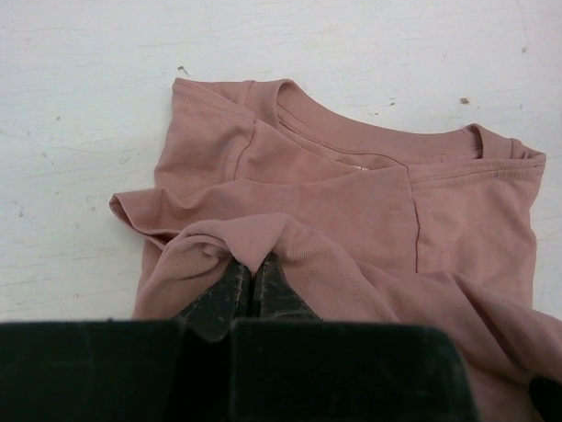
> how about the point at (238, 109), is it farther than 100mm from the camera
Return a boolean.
true
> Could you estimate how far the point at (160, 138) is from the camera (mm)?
239mm
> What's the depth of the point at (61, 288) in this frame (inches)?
8.2in
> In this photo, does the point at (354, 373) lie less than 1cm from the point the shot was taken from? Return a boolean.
false
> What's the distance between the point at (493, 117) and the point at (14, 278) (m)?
0.340m
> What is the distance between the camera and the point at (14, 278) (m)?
0.208m
